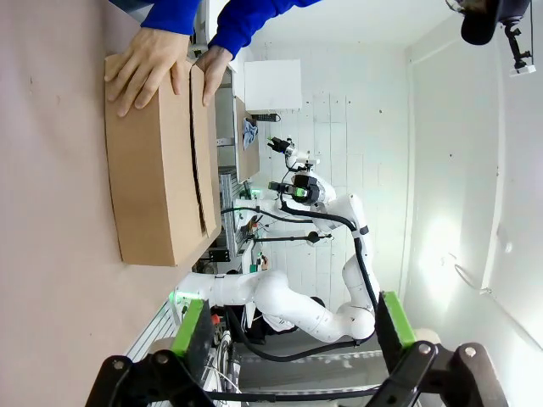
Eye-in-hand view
In this image, the depth of the point at (477, 330) is roughly 75.9 inches.
The depth of the box seen at (158, 161) exceeds that of the point at (33, 64) by 7.1 inches.
Taking depth into account, the point at (151, 305) and the box seen at (158, 161) are 12.2 inches apart.
